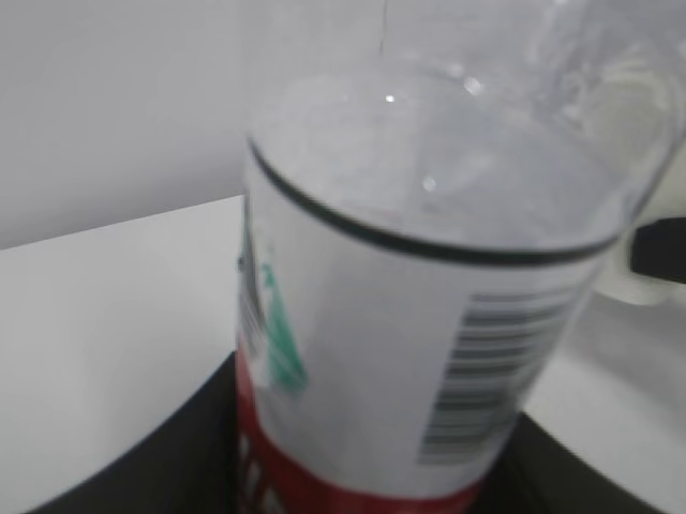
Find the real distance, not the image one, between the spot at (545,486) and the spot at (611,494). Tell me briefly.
roughly 0.9 cm

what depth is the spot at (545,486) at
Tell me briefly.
About 7.2 cm.

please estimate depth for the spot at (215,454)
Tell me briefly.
Its depth is about 8.5 cm.

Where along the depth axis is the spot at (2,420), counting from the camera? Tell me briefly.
22.7 cm or so.

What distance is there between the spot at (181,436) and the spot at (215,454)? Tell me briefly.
My estimate is 0.6 cm.

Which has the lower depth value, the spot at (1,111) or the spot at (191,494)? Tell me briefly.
The spot at (191,494) is closest.

